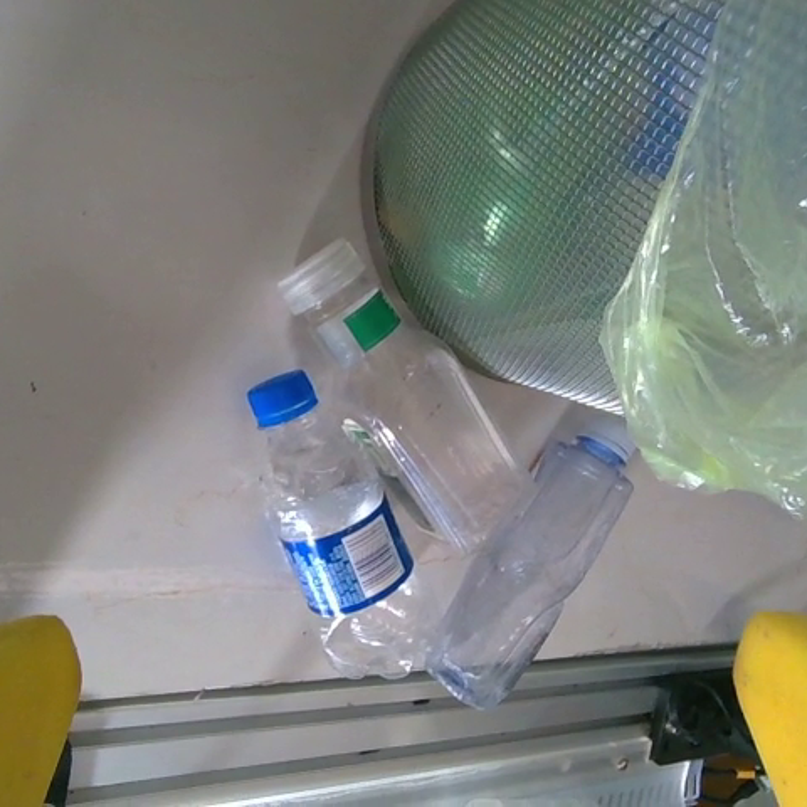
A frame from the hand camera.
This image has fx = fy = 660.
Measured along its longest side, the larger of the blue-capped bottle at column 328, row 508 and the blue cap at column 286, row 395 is the blue-capped bottle.
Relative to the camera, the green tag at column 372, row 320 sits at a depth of 31.1 centimetres.
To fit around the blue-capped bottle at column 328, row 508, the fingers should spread 5.3 centimetres.
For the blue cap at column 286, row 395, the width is 2.1 centimetres.
